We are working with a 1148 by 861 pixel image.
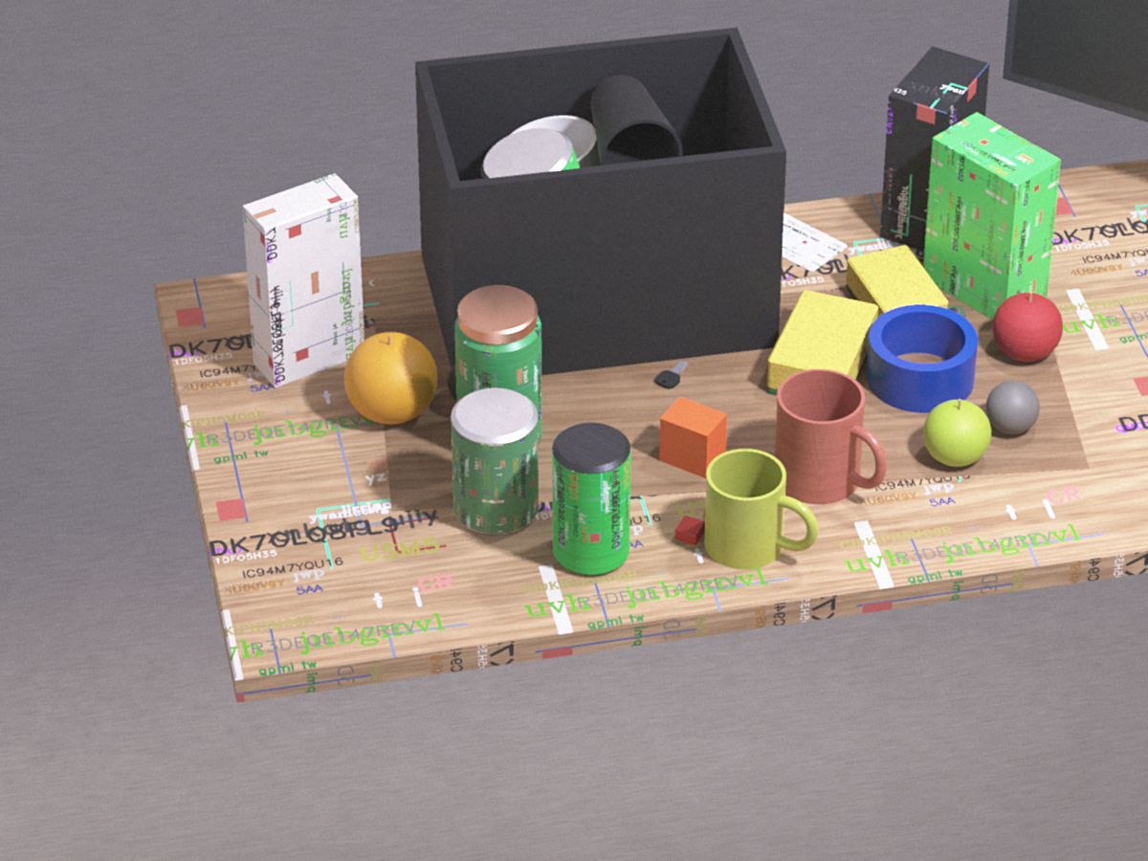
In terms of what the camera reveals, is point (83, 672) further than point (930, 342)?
Yes

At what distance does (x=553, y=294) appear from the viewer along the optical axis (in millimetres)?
3455

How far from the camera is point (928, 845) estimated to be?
4196mm

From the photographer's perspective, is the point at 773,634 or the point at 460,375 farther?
the point at 773,634

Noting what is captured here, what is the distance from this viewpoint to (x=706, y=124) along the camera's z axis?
3.606 metres

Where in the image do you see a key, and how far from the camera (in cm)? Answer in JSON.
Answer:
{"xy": [671, 376], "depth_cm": 350.5}

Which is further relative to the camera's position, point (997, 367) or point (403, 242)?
point (403, 242)

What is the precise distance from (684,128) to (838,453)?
420 millimetres

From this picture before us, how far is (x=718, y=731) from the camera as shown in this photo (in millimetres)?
4333

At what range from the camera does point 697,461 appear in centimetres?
339.4

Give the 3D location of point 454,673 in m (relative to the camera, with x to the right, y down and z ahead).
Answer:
(-0.136, 0.277, 4.407)

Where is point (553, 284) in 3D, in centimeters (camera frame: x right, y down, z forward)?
(-1.8, -13.0, 344.9)

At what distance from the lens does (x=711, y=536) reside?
10.846 feet

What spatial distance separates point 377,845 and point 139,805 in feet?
0.890

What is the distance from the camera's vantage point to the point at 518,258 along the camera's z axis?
3.423 metres

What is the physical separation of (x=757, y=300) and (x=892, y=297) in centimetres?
13.2

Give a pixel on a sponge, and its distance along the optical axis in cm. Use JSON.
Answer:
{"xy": [822, 338], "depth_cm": 349.0}

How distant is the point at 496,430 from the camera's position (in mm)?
3280

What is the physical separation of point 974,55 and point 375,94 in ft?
2.736
